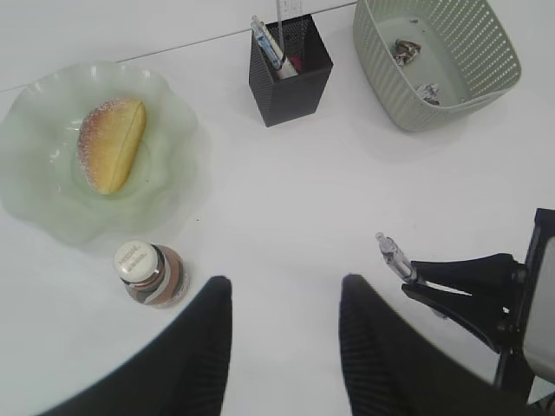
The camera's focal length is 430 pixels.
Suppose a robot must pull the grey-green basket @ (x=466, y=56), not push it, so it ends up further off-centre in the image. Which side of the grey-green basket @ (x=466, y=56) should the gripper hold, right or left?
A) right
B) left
A
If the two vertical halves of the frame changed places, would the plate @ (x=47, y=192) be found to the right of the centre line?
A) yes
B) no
A
